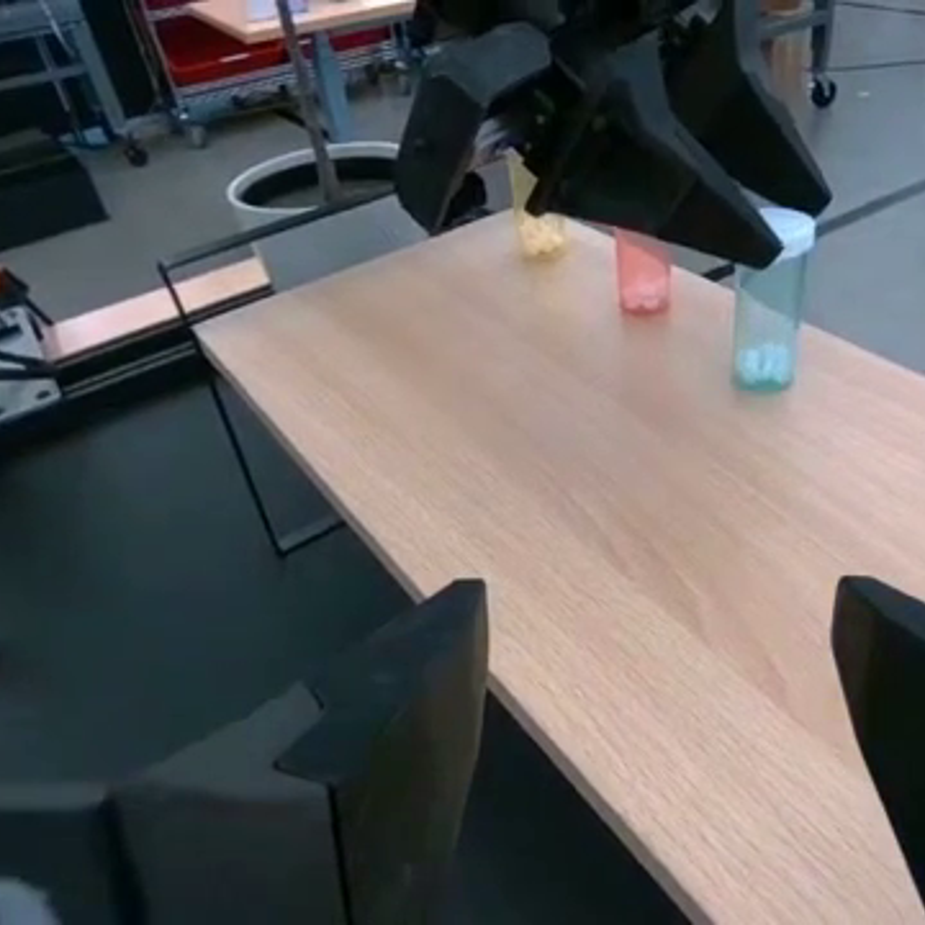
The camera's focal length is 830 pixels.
**Question:** Moving the pink bottle @ (638, 271) away from the photo's centre by pulling: which side is the puller on, left or right?
**Answer:** right

**Question:** Of two statements, 'the pink bottle @ (638, 271) is left of the centre' and 'the pink bottle @ (638, 271) is right of the centre', which is false, the second or the first?
**Answer:** the first

